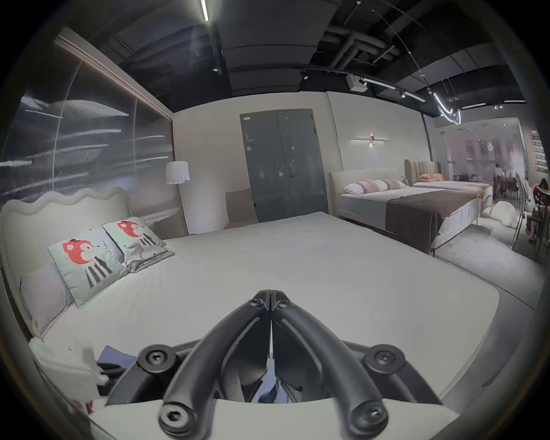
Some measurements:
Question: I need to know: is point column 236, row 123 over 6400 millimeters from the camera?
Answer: No.

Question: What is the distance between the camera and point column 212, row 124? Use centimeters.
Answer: Approximately 261.5 centimeters.

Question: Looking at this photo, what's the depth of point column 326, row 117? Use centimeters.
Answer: Approximately 282.2 centimeters.

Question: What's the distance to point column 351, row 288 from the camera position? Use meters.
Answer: Approximately 0.398 meters.

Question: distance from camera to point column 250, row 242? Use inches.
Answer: Approximately 37.7 inches.

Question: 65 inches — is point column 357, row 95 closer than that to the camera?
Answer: No.

